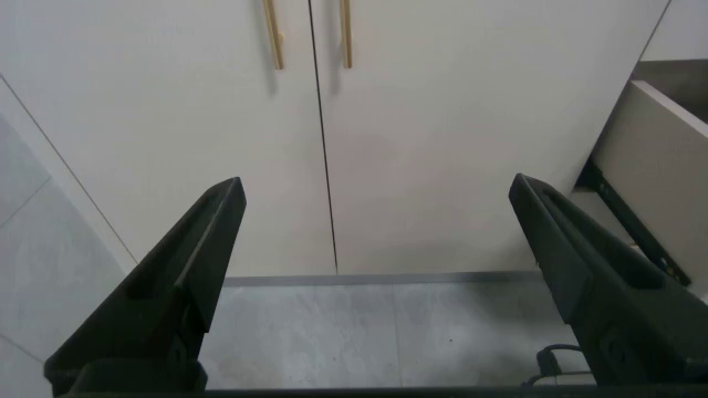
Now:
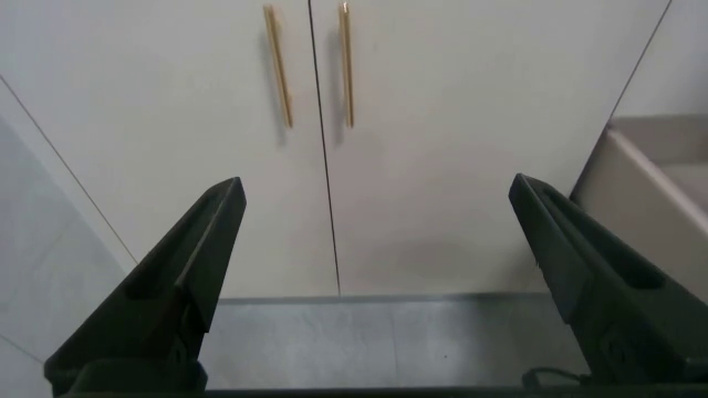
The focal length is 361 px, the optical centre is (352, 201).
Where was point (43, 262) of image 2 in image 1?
[9, 230]
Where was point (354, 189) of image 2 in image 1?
[352, 150]
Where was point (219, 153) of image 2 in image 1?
[203, 106]
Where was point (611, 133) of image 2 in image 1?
[635, 84]
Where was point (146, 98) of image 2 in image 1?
[118, 39]
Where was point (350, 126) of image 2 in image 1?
[347, 73]
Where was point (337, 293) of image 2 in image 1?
[335, 273]
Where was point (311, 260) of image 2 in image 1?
[306, 234]
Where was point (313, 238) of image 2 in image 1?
[308, 208]
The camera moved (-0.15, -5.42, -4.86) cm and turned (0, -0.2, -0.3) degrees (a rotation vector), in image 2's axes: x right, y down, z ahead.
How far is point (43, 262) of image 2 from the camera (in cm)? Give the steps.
Same point in image 1: (9, 230)
Lens distortion: small
Without the rotation = (9, 230) rotated by (0, 0.2, 0.3) degrees = (11, 228)
Parallax in y = 228 - 262 = -34 px
Pixels from centre = 228 - 201 = 27 px
Depth = (focal length · move down - pixels from centre · move ahead) / parallax = (361 · (-5.42) - 27 · (-4.86)) / (-34) = (-1956.62 - (-131.22)) / (-34) = -1825.4 / (-34) = 53.7 cm
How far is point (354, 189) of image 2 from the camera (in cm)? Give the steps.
Same point in image 1: (352, 150)
Lens distortion: small
Without the rotation = (352, 150) rotated by (0, 0.2, 0.3) degrees = (354, 150)
Parallax in y = 150 - 189 = -39 px
Pixels from centre = 150 - 201 = -51 px
Depth = (focal length · move down - pixels from centre · move ahead) / parallax = (361 · (-5.42) - (-51) · (-4.86)) / (-39) = (-1956.62 - 247.86) / (-39) = -2204.48 / (-39) = 56.5 cm
